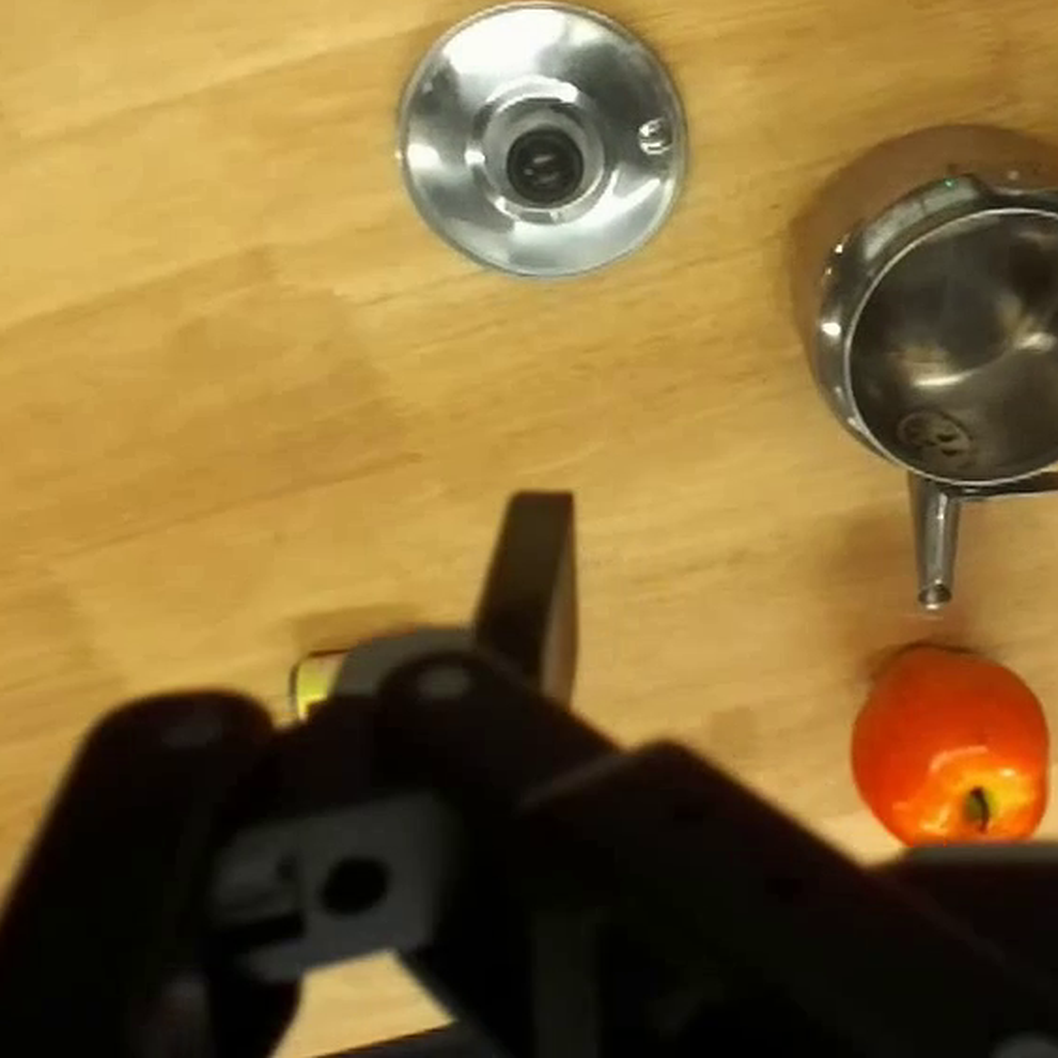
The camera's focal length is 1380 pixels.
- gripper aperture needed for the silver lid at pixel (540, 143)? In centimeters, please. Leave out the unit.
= 9.4
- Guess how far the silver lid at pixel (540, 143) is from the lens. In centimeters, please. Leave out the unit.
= 43.7
